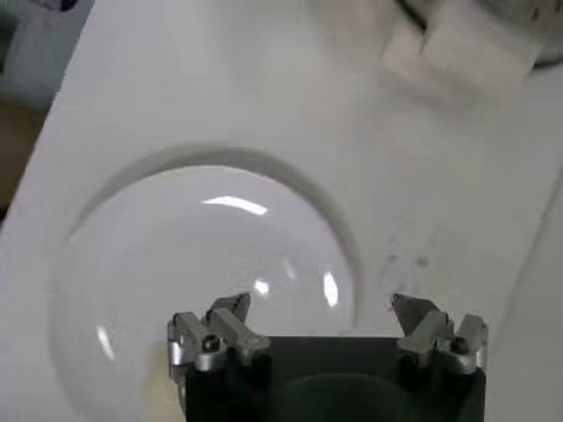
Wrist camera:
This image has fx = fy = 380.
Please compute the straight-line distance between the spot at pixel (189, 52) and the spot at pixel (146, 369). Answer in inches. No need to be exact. 14 inches
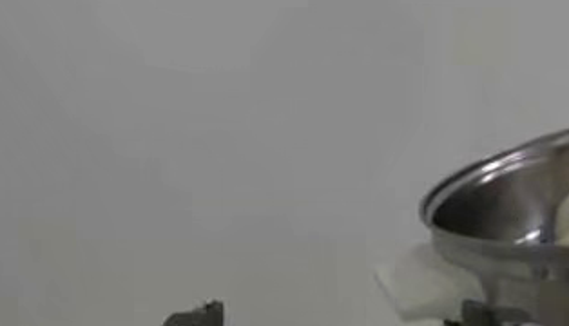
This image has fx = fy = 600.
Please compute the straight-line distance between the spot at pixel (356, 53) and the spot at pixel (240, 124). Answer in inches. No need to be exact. 6 inches
